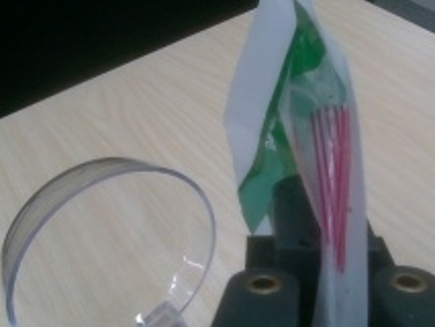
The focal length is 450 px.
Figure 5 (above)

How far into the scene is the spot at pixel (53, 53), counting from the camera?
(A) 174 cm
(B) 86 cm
(B)

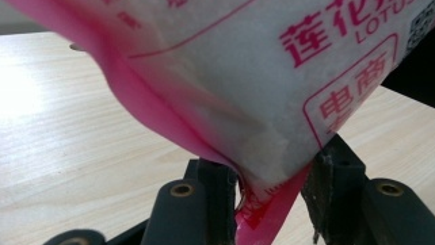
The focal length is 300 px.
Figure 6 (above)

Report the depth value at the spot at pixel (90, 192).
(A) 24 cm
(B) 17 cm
(B)

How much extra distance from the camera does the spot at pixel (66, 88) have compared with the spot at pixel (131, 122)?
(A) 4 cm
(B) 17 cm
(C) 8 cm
(A)

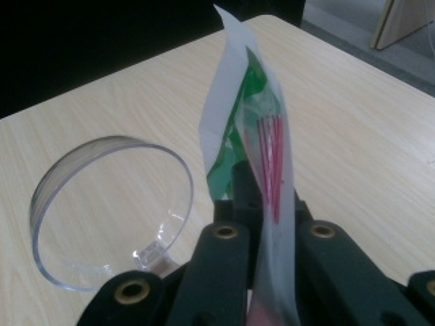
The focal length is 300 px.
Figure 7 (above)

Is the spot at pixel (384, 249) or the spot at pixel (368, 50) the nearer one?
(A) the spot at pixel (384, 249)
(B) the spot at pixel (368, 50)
(A)

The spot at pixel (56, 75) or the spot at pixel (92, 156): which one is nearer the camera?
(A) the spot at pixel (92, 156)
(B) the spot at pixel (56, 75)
(A)

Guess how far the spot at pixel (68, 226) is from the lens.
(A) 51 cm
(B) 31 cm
(B)

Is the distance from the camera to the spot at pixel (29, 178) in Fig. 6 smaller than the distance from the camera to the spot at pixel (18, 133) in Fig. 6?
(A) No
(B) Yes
(B)

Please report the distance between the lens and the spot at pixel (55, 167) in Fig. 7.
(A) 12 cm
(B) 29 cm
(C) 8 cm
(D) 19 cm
(A)

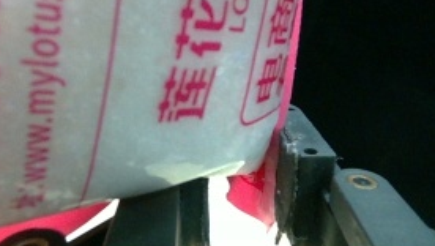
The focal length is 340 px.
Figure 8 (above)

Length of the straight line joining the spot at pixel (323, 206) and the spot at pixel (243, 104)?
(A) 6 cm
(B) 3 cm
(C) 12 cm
(B)

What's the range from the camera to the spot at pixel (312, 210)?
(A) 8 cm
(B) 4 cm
(A)

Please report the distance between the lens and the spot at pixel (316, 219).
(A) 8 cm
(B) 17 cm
(A)

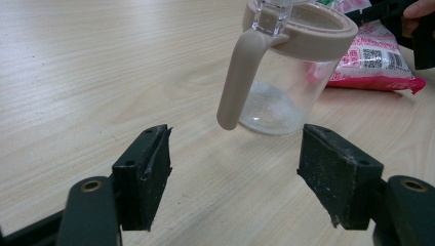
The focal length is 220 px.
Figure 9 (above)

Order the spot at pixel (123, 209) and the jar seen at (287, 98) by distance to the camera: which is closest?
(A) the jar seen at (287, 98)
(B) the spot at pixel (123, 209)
(B)

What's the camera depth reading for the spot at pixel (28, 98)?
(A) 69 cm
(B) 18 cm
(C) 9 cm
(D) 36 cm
(B)

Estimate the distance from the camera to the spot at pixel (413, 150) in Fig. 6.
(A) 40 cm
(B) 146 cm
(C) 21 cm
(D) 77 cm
(C)

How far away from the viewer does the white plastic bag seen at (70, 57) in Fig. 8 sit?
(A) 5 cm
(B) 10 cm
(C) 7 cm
(A)

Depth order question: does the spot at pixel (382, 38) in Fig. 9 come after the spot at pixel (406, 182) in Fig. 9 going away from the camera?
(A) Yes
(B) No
(A)

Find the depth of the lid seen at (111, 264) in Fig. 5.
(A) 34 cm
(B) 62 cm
(A)

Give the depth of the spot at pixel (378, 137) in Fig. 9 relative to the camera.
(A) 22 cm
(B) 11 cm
(A)

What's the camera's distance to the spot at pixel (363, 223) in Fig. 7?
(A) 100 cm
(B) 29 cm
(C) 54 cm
(B)

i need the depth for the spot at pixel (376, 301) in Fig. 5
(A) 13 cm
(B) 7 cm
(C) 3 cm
(B)

